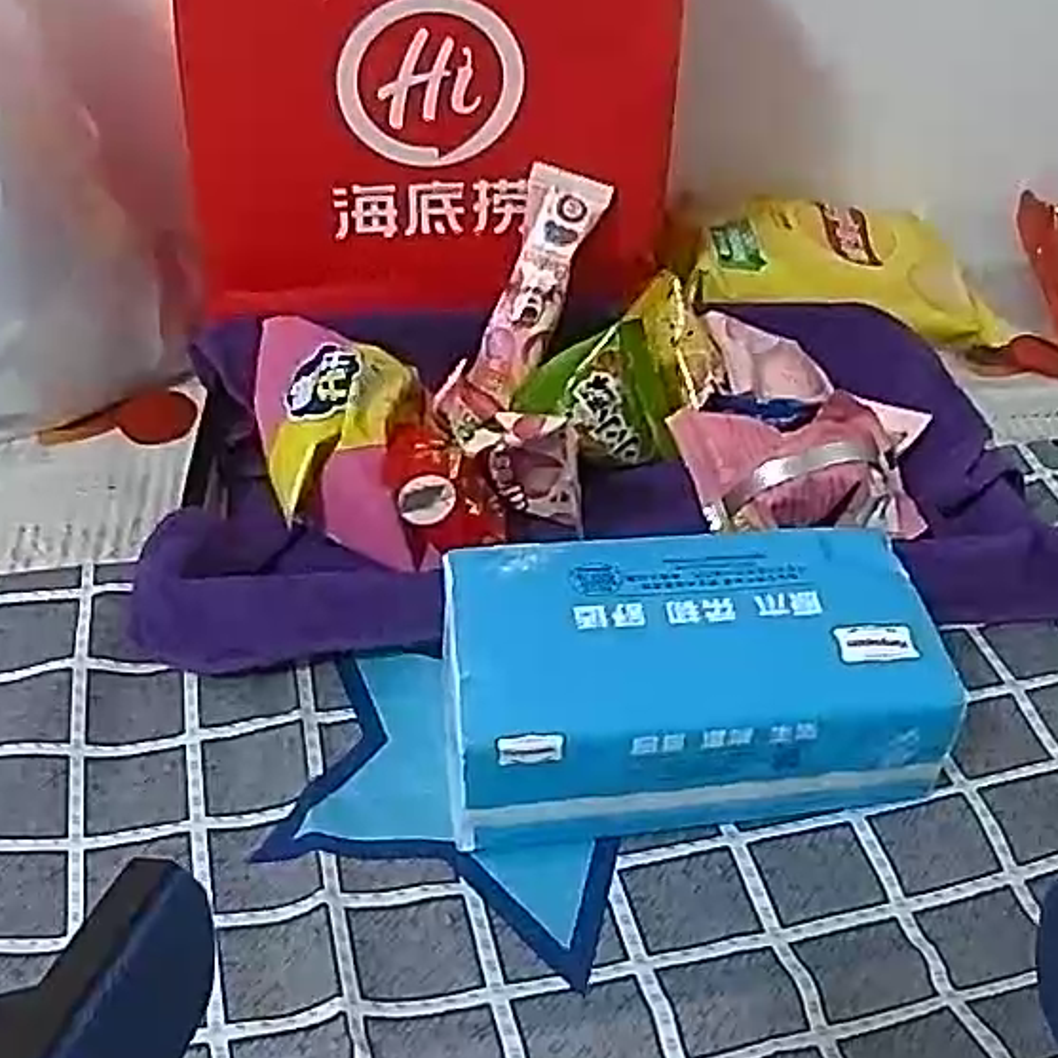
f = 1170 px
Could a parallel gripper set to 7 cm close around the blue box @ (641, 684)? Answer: no
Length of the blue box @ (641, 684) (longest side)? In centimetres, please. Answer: The object referred to as the blue box @ (641, 684) is roughly 15.4 cm long.
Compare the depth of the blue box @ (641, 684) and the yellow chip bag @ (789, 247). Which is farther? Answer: From the camera's viewpoint, the farther of the blue box @ (641, 684) and the yellow chip bag @ (789, 247) is the yellow chip bag.
